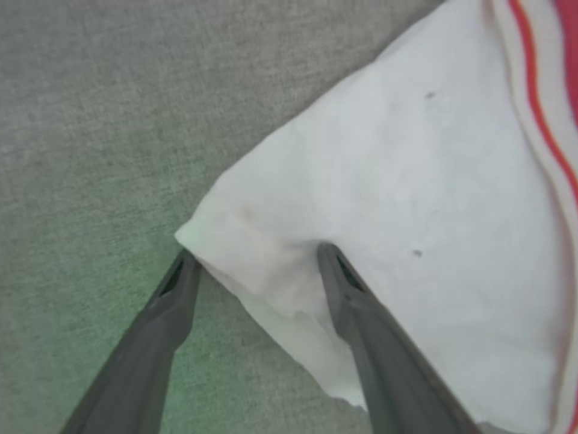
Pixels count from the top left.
### Say the depth of the point at column 52, row 355.
~11.3 cm.

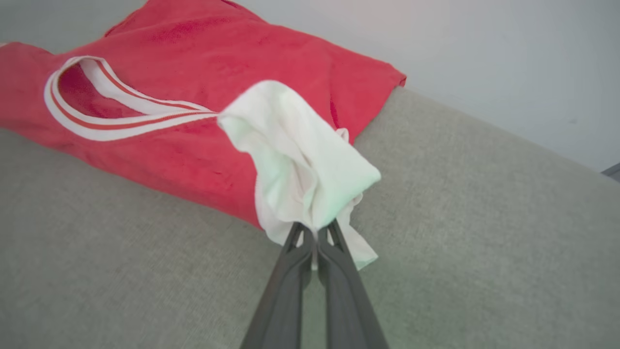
### Say the depth of the point at column 392, row 60.
~39.5 cm.

